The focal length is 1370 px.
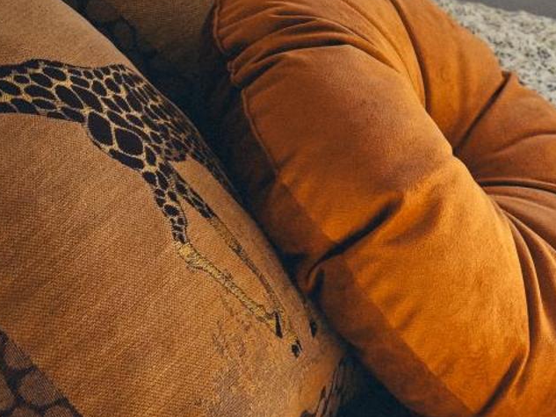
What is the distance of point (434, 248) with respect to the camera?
3.18 ft

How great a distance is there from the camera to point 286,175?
99cm

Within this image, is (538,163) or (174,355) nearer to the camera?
(174,355)

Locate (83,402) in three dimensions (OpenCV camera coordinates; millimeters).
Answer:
(-116, 117, 833)

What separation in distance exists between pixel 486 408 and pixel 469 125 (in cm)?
37

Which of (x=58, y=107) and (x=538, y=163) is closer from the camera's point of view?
(x=58, y=107)

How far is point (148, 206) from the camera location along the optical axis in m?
0.90

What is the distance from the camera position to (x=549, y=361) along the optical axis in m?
1.03

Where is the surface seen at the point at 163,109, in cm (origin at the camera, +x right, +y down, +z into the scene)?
(-8, -7, 102)

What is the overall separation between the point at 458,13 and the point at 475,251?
2.68 feet

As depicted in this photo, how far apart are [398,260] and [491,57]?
471 millimetres

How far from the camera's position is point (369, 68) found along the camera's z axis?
1046mm

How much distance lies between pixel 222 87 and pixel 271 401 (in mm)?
268

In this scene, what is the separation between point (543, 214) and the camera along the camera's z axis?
117 cm

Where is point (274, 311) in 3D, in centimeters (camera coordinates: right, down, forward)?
(0, 7, 96)

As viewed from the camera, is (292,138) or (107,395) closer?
(107,395)

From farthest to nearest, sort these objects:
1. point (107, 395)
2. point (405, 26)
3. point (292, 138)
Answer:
point (405, 26), point (292, 138), point (107, 395)

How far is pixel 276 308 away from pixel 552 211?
34cm

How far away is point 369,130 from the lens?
3.22 feet

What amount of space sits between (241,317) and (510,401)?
229 millimetres

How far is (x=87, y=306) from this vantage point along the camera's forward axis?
2.76 ft

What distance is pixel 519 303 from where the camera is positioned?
1.01m

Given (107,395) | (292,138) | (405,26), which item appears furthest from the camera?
(405,26)
